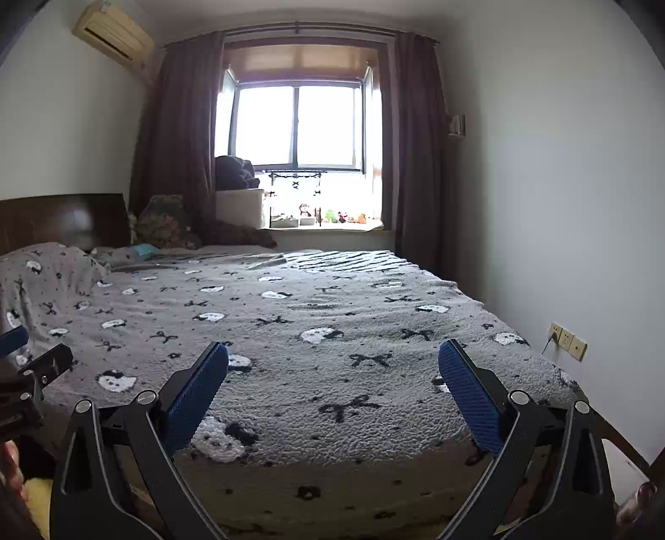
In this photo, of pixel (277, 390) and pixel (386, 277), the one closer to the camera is pixel (277, 390).
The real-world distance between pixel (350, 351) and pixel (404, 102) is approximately 196.4 cm.
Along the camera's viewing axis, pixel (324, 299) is 79.3 cm out.
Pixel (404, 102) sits 168.7 cm from the camera.
